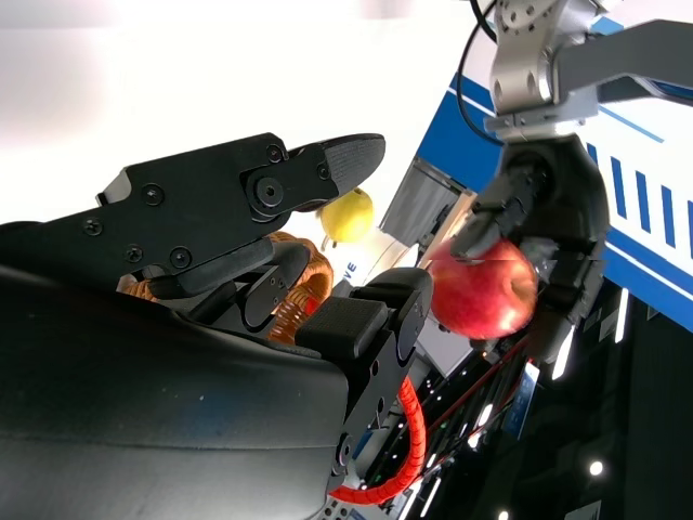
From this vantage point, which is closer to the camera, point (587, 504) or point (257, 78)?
point (257, 78)

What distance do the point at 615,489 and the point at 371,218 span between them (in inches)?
153.39

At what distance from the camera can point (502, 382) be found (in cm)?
549.8

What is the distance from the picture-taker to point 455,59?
0.617 metres

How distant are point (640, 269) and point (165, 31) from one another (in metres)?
1.295

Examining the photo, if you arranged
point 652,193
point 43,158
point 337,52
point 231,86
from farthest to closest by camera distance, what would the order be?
point 652,193, point 337,52, point 231,86, point 43,158

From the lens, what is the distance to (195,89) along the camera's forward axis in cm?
23.8

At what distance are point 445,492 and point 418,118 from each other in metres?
5.704

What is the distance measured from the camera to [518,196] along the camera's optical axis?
28.8 cm

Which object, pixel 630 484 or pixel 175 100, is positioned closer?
pixel 175 100

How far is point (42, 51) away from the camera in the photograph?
160 mm

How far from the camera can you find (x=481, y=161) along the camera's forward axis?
125.7cm

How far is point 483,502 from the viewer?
15.062ft

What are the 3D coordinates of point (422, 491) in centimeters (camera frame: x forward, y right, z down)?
(535.2, 92.5, 288.0)

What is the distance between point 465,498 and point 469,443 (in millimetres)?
614

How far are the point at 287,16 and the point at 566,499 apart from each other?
4426 millimetres

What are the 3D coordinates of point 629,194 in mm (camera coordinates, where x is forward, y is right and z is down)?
(1091, 723, -177)

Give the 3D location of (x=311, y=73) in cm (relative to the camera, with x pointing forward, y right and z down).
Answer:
(33.0, -3.0, -14.7)

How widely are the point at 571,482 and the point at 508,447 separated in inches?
45.69

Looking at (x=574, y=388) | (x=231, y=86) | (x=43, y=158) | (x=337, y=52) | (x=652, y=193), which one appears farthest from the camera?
(x=574, y=388)

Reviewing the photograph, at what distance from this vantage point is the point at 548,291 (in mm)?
309

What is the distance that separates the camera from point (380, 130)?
0.540 m

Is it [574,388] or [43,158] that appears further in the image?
[574,388]
